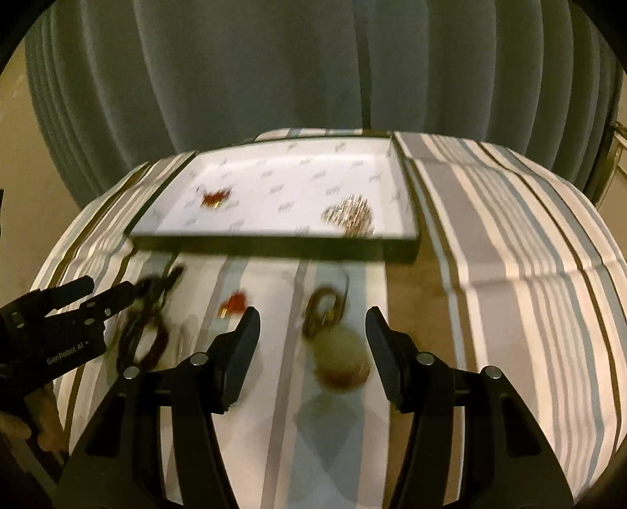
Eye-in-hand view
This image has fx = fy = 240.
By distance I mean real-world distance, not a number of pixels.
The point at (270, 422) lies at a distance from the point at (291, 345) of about 0.059 m.
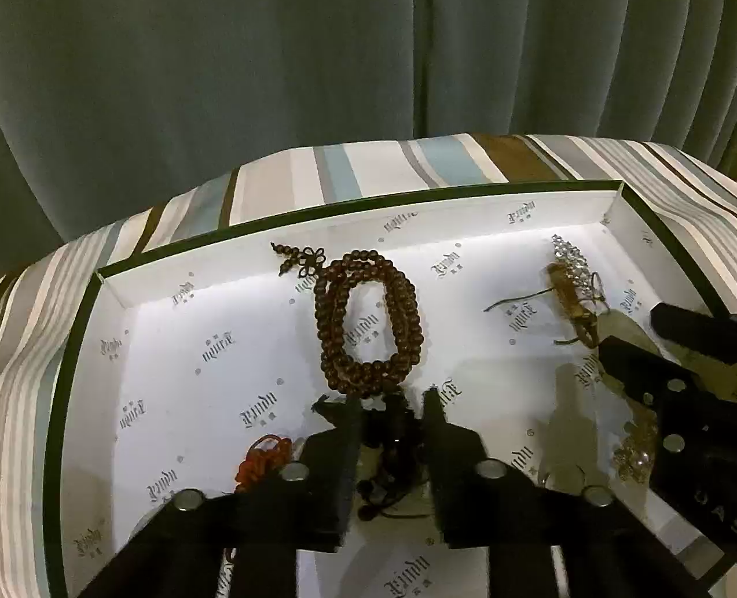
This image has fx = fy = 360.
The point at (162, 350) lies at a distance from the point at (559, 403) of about 0.195 m.
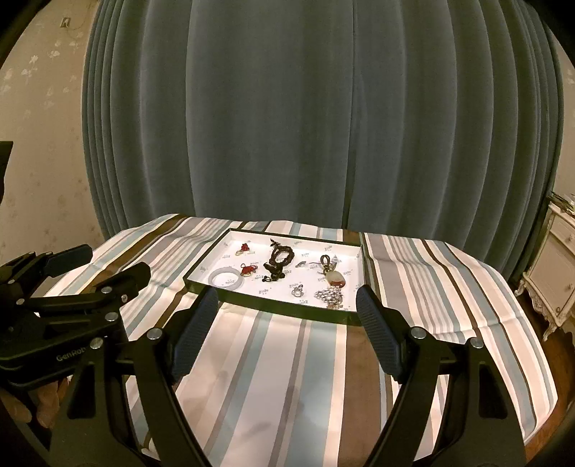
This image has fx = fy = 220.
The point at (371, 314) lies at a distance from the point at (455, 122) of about 0.930 m.
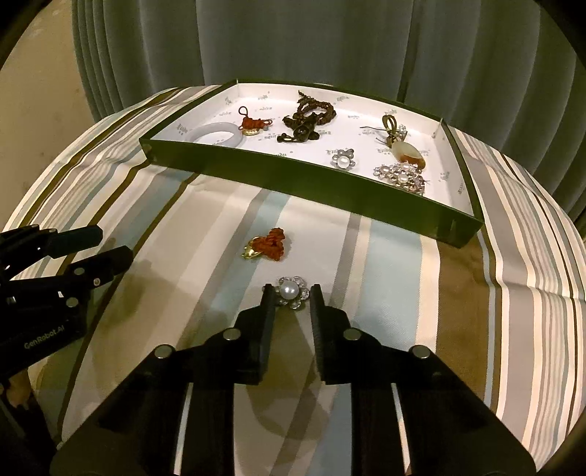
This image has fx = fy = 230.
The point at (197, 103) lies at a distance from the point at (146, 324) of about 0.276 m.
